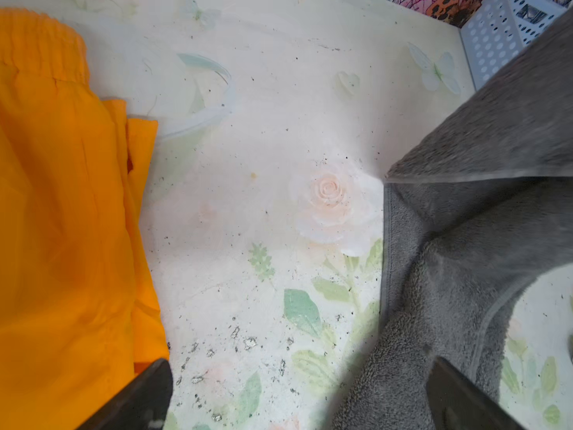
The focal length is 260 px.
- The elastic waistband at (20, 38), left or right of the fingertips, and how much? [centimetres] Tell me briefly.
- Looks like 19.0 cm left.
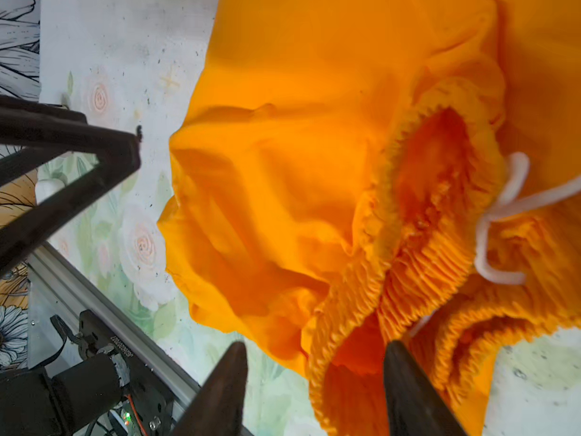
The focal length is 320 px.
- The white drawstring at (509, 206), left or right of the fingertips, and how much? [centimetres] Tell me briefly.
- Looks like 7.6 cm right.
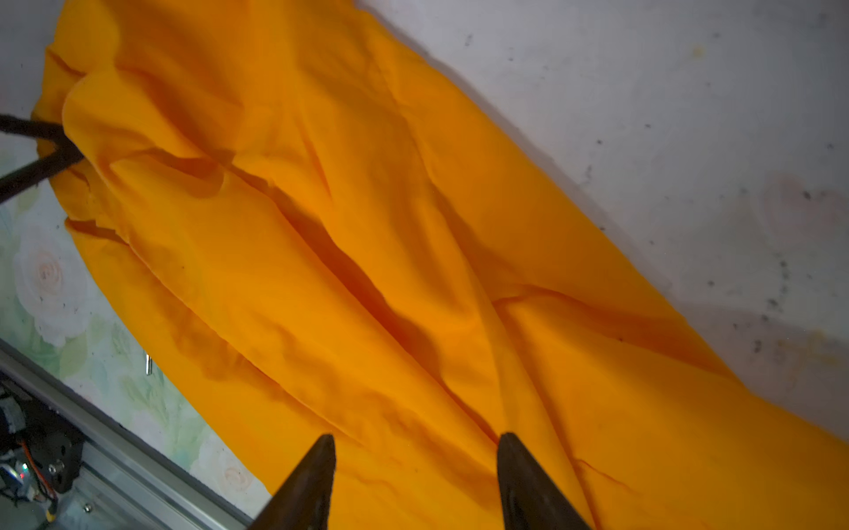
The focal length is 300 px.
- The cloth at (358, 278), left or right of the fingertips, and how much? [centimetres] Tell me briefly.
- Looks like 3.2 cm left.
